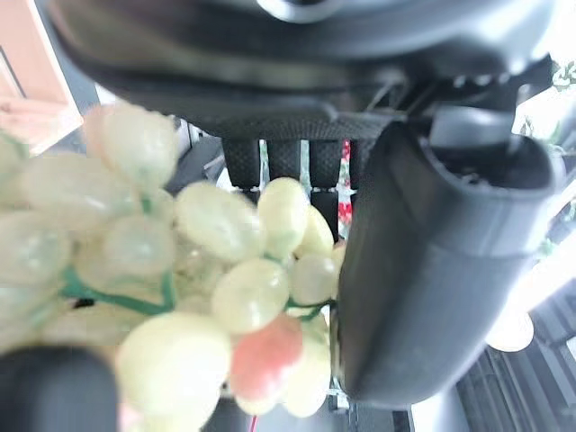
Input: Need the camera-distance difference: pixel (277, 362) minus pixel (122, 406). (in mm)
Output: 23 millimeters
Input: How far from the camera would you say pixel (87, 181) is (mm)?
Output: 81 millimeters
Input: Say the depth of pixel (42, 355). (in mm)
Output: 60 millimeters
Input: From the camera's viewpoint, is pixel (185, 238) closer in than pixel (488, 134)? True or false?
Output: false
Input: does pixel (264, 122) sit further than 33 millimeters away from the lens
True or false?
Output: true
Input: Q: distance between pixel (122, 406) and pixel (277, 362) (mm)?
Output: 44 millimeters
